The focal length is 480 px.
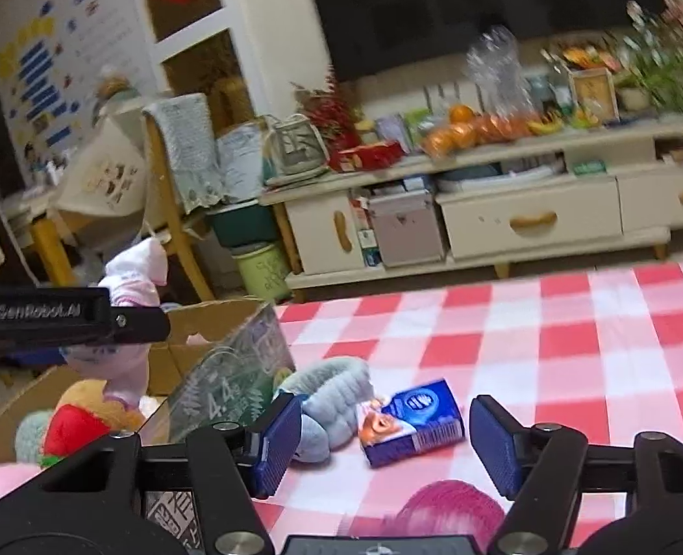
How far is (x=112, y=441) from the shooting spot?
0.273 ft

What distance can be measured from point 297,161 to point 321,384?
4.538 feet

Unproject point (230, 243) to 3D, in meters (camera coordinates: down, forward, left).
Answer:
(-0.127, 1.785, 0.418)

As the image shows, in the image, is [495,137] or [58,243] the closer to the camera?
[495,137]

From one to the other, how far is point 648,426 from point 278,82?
173.5 cm

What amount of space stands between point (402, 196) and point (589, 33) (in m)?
0.823

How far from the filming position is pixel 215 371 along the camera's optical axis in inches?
11.88

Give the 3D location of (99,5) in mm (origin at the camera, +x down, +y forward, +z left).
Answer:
(-1292, 1835, 1185)

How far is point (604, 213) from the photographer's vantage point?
1.203m

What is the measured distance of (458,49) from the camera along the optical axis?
1.396 meters

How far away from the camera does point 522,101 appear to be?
124.3 centimetres

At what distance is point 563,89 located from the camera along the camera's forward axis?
1289mm

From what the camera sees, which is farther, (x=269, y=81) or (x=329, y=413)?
(x=269, y=81)

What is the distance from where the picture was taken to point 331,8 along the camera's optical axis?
1.474 metres

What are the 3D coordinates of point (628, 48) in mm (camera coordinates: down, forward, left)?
(-735, 1204, -880)

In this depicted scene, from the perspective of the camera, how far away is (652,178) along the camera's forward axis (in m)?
1.113

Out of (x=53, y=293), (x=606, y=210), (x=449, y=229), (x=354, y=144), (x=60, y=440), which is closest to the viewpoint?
(x=53, y=293)

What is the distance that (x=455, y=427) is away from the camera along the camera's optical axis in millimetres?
288

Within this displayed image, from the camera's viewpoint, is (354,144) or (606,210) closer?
(606,210)

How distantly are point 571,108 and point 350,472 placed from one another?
52.14 inches

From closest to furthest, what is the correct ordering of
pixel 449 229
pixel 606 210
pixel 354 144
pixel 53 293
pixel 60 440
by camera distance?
pixel 53 293
pixel 60 440
pixel 606 210
pixel 449 229
pixel 354 144

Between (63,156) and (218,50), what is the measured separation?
2.408ft

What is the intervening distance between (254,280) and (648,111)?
1.453 meters
